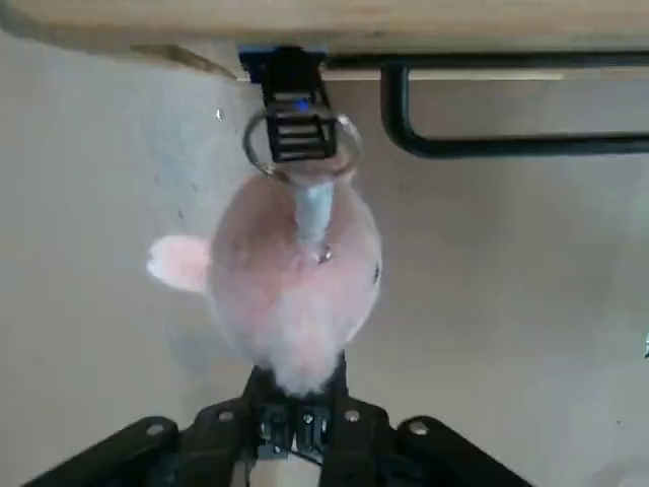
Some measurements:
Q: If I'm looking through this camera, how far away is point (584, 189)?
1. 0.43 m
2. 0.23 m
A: 1. 0.43 m
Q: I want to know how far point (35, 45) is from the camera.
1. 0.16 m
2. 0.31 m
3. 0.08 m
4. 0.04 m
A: 2. 0.31 m
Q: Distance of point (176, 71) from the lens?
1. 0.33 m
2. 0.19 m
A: 1. 0.33 m
